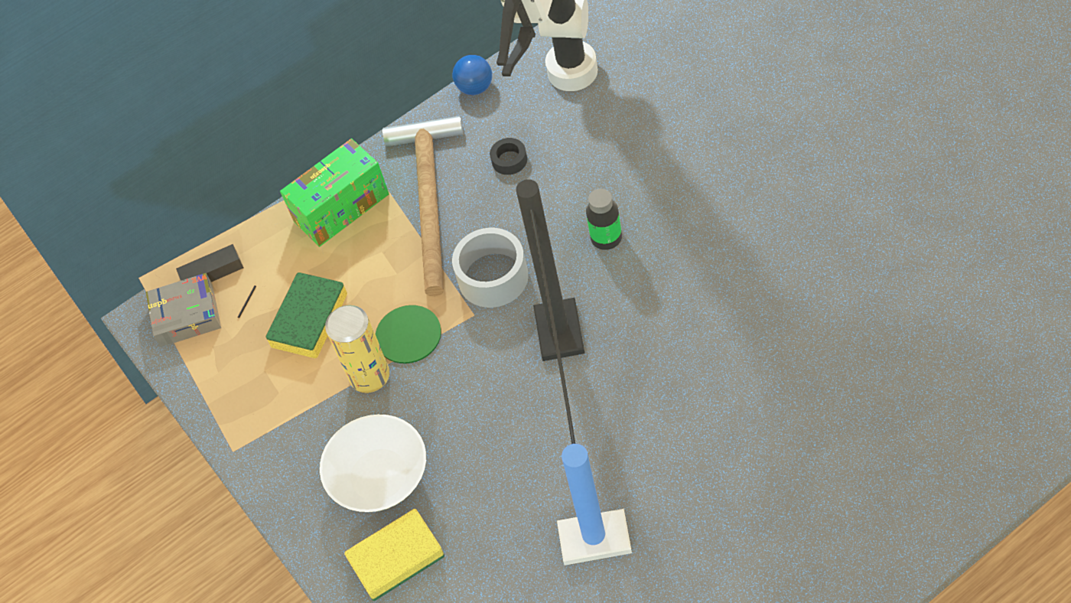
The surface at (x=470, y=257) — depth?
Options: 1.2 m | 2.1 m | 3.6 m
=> 2.1 m
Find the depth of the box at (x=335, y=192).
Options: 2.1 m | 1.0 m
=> 2.1 m
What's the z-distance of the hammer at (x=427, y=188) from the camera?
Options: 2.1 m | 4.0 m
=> 2.1 m
